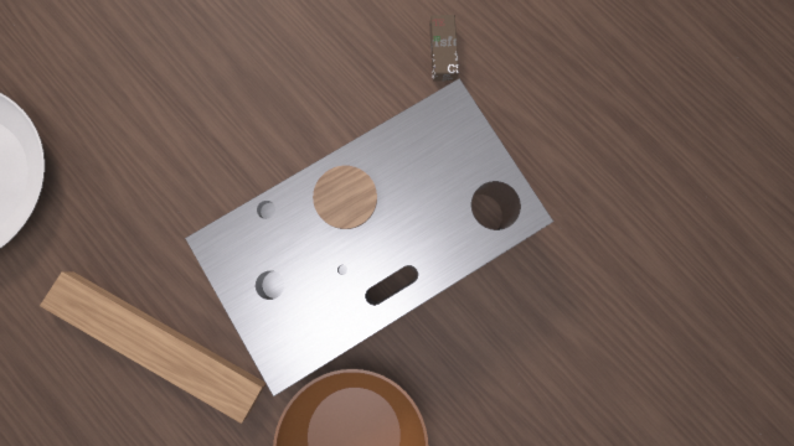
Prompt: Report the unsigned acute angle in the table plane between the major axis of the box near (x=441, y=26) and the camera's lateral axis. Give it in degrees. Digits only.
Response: 87

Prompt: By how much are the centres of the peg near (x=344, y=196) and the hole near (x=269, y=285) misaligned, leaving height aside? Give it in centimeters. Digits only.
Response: 7.7

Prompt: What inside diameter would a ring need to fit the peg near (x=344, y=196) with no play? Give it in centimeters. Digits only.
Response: 4.3

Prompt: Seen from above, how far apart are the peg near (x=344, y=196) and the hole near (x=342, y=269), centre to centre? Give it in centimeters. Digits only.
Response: 4.9

